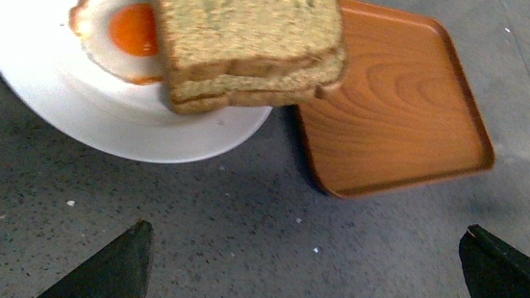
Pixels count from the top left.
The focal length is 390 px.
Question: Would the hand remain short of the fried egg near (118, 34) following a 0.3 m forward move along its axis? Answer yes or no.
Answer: No

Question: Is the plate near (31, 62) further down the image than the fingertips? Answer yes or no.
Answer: No

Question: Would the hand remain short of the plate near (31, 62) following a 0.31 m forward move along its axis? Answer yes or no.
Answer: No

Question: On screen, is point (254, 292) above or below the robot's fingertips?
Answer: Below

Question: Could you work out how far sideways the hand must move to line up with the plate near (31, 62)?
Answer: 15.5 cm left

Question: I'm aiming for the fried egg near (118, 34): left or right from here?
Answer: Left

